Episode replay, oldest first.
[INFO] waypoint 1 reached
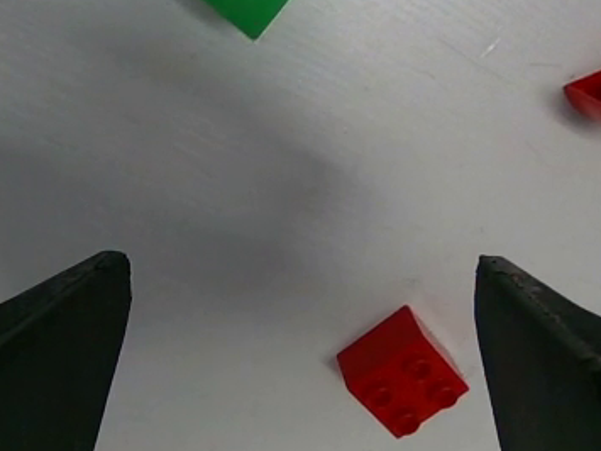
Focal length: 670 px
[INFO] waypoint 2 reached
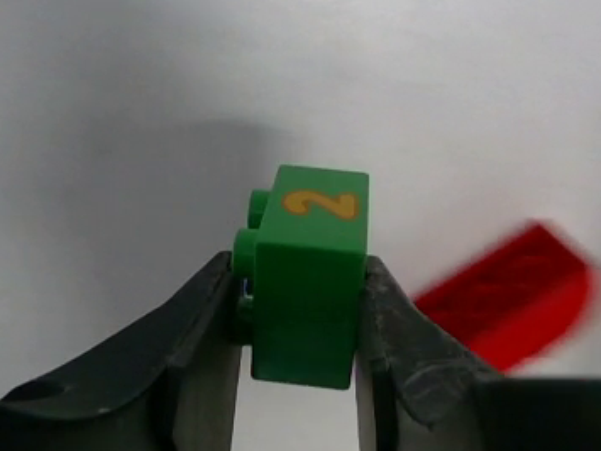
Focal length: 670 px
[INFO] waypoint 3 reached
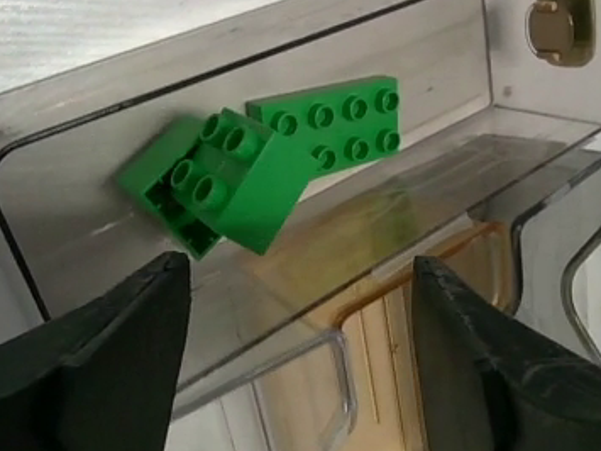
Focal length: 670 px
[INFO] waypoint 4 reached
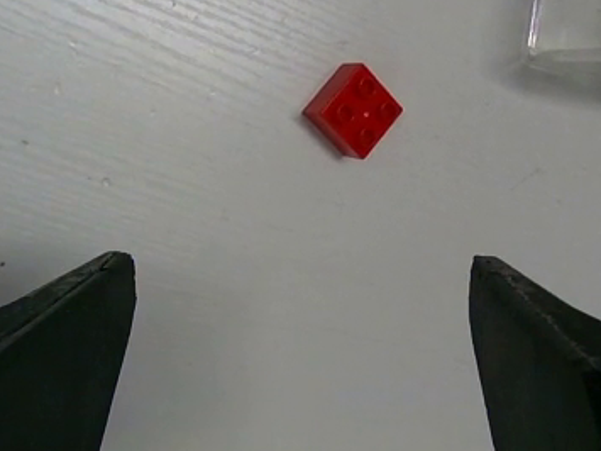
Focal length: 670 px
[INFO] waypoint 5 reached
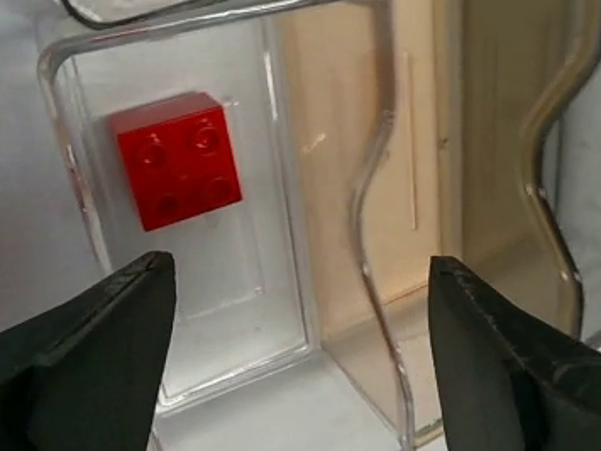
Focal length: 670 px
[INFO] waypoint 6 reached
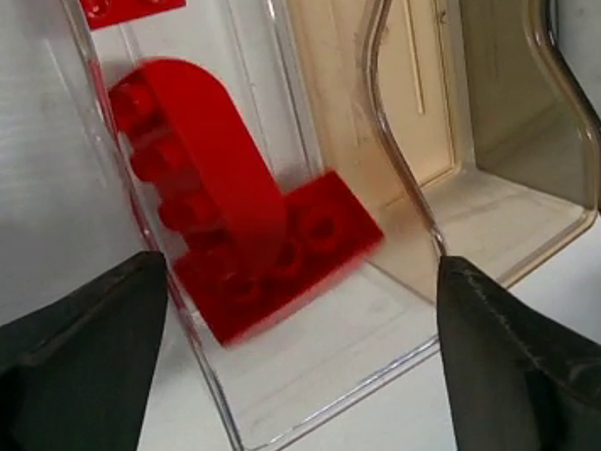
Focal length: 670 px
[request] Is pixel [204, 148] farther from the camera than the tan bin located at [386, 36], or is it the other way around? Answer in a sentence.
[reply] Seen from the camera, of pixel [204, 148] and the tan bin located at [386, 36] the further one is the tan bin located at [386, 36].
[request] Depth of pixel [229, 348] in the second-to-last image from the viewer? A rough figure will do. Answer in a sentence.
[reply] From where the picture was taken, pixel [229, 348] in the second-to-last image is about 10 inches away.
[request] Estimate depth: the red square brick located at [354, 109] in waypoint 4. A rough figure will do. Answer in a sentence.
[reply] Seen from the camera, the red square brick located at [354, 109] in waypoint 4 lies at a depth of 12 inches.
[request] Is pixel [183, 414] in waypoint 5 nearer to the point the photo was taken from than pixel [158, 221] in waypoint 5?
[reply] no
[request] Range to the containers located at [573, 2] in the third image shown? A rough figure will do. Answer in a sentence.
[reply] Seen from the camera, the containers located at [573, 2] in the third image shown lies at a depth of 10 inches.
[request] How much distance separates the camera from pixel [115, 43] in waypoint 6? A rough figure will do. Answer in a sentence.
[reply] Measured from the camera, pixel [115, 43] in waypoint 6 is 8 inches away.
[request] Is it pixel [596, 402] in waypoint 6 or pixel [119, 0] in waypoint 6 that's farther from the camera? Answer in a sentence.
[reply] Between pixel [596, 402] in waypoint 6 and pixel [119, 0] in waypoint 6, the greater distance from the camera belongs to pixel [119, 0] in waypoint 6.
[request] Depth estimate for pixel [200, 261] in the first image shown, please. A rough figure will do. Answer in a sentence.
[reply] Pixel [200, 261] in the first image shown lies at roughly 8 inches from the camera.
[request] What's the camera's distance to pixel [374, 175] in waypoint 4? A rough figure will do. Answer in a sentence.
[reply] Looking through the camera, pixel [374, 175] in waypoint 4 is about 13 inches away.
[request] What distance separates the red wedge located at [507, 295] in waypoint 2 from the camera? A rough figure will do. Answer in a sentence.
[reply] The red wedge located at [507, 295] in waypoint 2 appears at a camera distance of 8 inches.
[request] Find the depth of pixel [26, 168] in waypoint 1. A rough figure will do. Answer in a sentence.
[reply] As far as I can tell, pixel [26, 168] in waypoint 1 is 8 inches from the camera.
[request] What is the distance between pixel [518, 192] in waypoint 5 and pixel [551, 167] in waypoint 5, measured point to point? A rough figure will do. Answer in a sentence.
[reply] Pixel [518, 192] in waypoint 5 and pixel [551, 167] in waypoint 5 are 3 inches apart.
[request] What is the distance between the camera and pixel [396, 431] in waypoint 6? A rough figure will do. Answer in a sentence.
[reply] The distance from the camera to pixel [396, 431] in waypoint 6 is 13 inches.
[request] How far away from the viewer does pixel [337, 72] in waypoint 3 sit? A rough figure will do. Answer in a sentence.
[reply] The distance from the camera to pixel [337, 72] in waypoint 3 is 10 inches.
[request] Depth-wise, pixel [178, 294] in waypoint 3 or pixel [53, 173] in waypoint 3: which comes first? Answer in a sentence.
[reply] Of pixel [178, 294] in waypoint 3 and pixel [53, 173] in waypoint 3, the one in front from the camera's view is pixel [178, 294] in waypoint 3.
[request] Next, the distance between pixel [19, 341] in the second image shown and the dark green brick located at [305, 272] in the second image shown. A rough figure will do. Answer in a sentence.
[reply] A string stretched from pixel [19, 341] in the second image shown to the dark green brick located at [305, 272] in the second image shown would measure 4 inches.
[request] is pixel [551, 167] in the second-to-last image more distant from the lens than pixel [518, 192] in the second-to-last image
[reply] yes
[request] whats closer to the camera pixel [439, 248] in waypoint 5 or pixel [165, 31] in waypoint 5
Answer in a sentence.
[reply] Comparing pixel [439, 248] in waypoint 5 and pixel [165, 31] in waypoint 5, the smaller distance from the camera belongs to pixel [165, 31] in waypoint 5.
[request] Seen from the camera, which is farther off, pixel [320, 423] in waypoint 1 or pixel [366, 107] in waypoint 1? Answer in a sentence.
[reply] Between pixel [320, 423] in waypoint 1 and pixel [366, 107] in waypoint 1, the more distant from the lens is pixel [320, 423] in waypoint 1.
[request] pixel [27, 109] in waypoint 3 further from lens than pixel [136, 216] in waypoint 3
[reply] no
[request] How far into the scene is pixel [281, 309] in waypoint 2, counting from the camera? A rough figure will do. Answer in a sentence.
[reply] The camera is separated from pixel [281, 309] in waypoint 2 by 5 inches.
